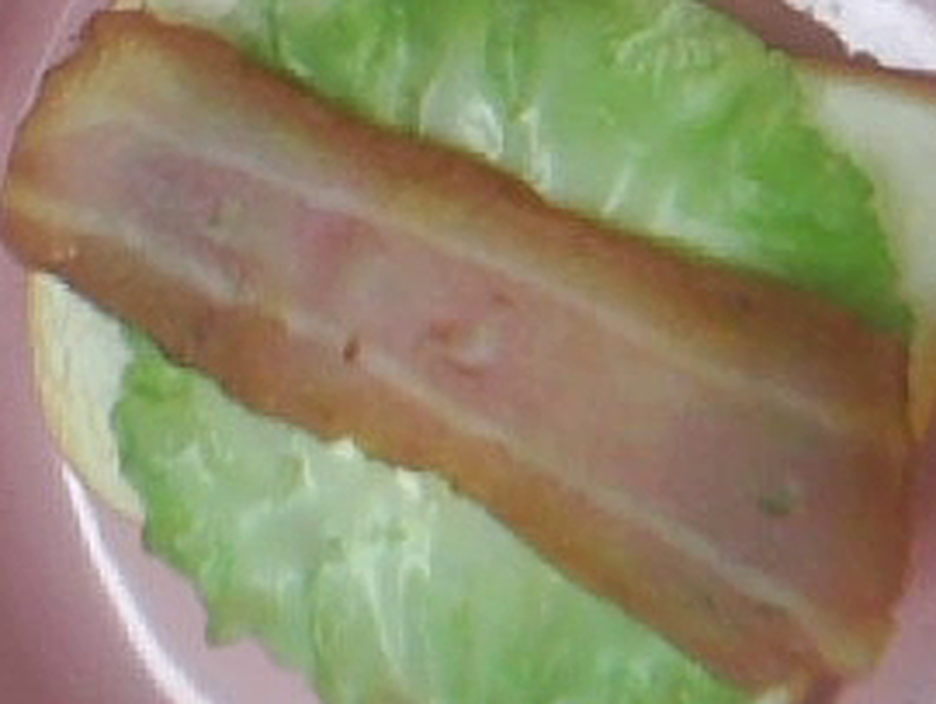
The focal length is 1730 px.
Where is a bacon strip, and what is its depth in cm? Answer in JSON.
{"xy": [681, 424], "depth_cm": 21.6}
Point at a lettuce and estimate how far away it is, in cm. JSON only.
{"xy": [549, 53], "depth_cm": 21.8}
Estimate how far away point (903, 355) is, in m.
0.207
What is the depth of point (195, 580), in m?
0.252
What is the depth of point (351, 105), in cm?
23.0
